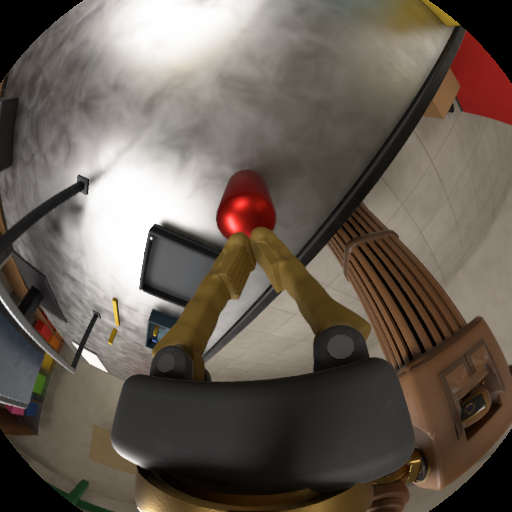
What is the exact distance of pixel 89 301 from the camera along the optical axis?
40.5 centimetres

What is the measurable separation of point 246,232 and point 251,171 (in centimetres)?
10.7

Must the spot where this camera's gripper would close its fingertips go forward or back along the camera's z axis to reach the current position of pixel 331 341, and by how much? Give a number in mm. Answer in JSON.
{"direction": "back", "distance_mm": 83}

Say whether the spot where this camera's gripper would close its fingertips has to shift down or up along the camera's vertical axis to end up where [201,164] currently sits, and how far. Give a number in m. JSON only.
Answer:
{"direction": "up", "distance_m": 0.115}

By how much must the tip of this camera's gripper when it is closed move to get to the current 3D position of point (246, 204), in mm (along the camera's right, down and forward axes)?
(-6, -35, 13)

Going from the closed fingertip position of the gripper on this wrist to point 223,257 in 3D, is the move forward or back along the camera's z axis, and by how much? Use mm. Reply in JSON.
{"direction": "back", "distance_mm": 22}

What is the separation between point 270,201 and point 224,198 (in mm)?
41

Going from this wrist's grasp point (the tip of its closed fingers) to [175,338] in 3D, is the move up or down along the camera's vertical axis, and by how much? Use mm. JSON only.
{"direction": "down", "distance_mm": 44}

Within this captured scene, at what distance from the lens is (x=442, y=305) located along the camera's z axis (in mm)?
317

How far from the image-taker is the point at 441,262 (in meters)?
1.735

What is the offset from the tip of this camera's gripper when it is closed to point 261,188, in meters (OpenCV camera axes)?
(0.007, -0.057, 0.036)

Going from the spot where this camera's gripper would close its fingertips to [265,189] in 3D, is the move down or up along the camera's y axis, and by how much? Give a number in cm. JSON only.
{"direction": "up", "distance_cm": 6.0}

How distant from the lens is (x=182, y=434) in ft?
0.091

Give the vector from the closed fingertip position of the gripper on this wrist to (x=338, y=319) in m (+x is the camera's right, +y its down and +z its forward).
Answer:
(0.032, 0.031, -0.074)

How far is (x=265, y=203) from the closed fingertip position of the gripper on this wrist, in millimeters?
41

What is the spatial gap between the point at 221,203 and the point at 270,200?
0.144 ft

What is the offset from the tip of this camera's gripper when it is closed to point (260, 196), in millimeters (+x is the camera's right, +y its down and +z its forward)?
(6, -43, 16)

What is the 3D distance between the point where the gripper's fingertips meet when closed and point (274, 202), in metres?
0.146

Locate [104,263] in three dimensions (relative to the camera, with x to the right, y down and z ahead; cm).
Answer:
(-33.6, 1.7, 31.7)

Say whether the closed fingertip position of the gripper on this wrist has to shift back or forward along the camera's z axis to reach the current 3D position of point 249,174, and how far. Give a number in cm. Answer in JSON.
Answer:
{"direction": "forward", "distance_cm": 6.9}
